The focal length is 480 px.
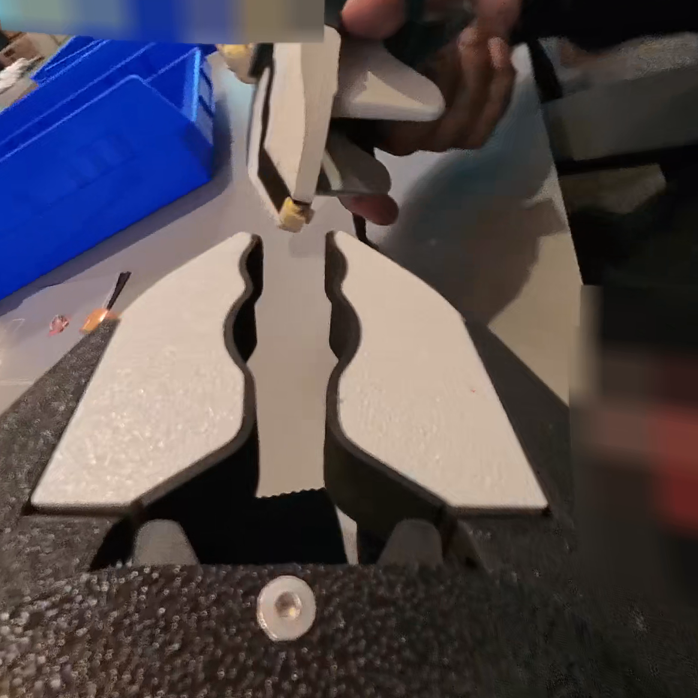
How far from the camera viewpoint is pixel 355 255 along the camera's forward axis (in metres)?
0.113

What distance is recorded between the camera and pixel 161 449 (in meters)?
0.070

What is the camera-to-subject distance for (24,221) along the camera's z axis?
1.172ft

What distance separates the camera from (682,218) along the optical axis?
213mm

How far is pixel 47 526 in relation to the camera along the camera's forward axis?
0.060 m

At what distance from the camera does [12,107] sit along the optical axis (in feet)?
1.481

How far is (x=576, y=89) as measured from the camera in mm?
1206

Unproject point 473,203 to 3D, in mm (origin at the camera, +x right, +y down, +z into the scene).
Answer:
(61, -77, 244)

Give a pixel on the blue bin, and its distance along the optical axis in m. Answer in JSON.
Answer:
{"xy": [55, 177], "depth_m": 0.333}

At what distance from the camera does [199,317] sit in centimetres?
9.2

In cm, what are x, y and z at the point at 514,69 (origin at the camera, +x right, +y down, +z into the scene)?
(7.0, -12.1, 19.9)

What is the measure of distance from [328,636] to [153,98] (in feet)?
1.162

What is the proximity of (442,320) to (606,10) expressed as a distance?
21.7 centimetres
